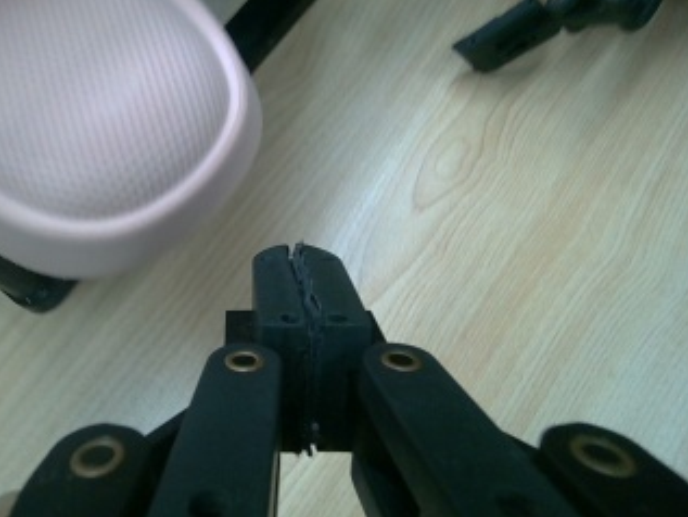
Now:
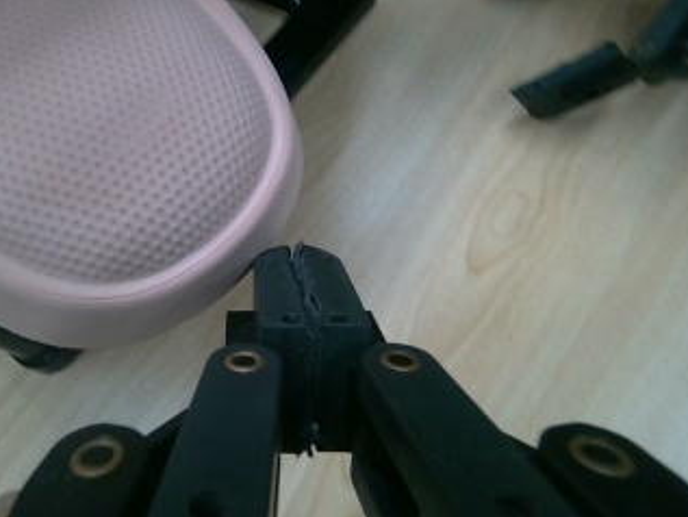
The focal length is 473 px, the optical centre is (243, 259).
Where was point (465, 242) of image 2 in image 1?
[411, 183]
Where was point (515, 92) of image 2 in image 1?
[455, 47]
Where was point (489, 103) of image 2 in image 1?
[436, 60]
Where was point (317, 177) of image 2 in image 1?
[280, 133]
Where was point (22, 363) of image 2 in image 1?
[18, 302]
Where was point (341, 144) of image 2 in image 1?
[302, 103]
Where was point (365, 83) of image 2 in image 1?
[325, 48]
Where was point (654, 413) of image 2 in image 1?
[572, 322]
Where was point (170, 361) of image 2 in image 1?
[148, 297]
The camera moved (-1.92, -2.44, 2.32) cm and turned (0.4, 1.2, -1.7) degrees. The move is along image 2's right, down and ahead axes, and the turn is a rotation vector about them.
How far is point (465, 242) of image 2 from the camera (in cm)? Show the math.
In image 1: (411, 183)
Lens distortion: small
Without the rotation = (411, 183) rotated by (-0.4, -1.2, 1.7) degrees = (402, 192)
Shift in x = 402 - 465 = -63 px
Pixels from centre = 402 - 243 = 159 px
Depth = (focal length · move right - pixels from centre · move ahead) / shift = (473 · (-1.92) - 159 · 2.32) / (-63) = (-908.16 - 368.88) / (-63) = -1277.04 / (-63) = 20.3 cm
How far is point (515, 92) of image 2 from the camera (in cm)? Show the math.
In image 1: (455, 47)
Lens distortion: small
Without the rotation = (455, 47) rotated by (-0.4, -1.2, 1.7) degrees = (449, 59)
Shift in x = 449 - 515 = -66 px
Pixels from centre = 449 - 243 = 206 px
Depth = (focal length · move right - pixels from centre · move ahead) / shift = (473 · (-1.92) - 206 · 2.32) / (-66) = (-908.16 - 477.92) / (-66) = -1386.08 / (-66) = 21.0 cm
